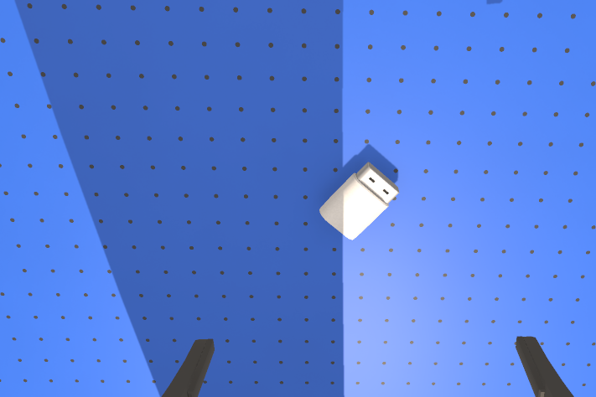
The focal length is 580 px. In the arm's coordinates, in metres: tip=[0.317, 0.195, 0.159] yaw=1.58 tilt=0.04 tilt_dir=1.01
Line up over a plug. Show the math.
Plug: at (359, 201)
Where the gripper would land: (355, 220)
Error right in the picture ≈ 0.001 m
Error up in the picture ≈ 0.009 m
Picture right, in the arm's axes = (cos(yaw), sin(yaw)) = (cos(1.58), sin(1.58)) = (-0.009, 1.000)
Picture up, in the arm's axes = (-sin(yaw), cos(yaw)) = (-1.000, -0.009)
Move = error right × picture right + error up × picture up = 0.001 × (-0.009, 1.000) + 0.009 × (-1.000, -0.009) = (-0.009, 0.001) m
Goal = tip + move = (0.317, 0.195) + (-0.009, 0.001) = (0.308, 0.196) m
Distance to move = √((-0.009)² + 0.001²) = 0.009 m
Lined up to begin with (within 0.02 m)? 0.009 < 0.02, so yes
